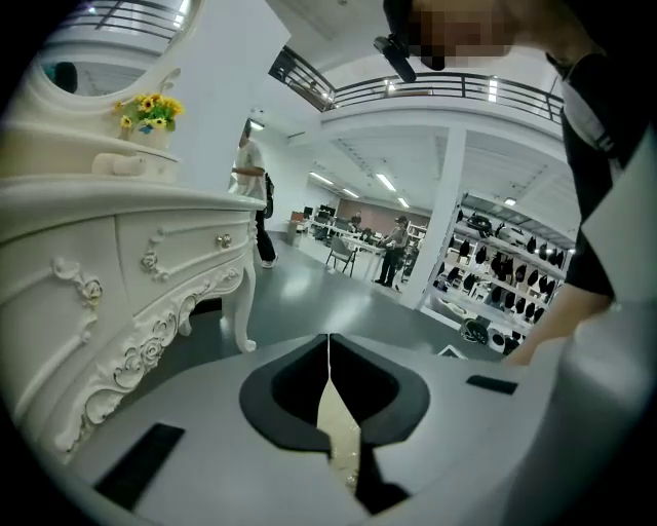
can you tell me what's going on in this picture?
a wide-angle view from a gripper shows an ornate white dressing table on the left, a person leaning in on the right, and a big open workspace with people, desks and shelves behind.
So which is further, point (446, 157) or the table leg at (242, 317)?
Point (446, 157)
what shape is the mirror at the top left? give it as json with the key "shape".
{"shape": "rounded"}
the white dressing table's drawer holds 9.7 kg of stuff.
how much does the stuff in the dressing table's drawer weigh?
9.7 kg
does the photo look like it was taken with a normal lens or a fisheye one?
it looks like a fisheye lens, since the view is strongly curved and the corners go dark.
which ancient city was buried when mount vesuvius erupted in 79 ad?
pompeii was buried by the eruption, along with nearby towns like herculaneum.
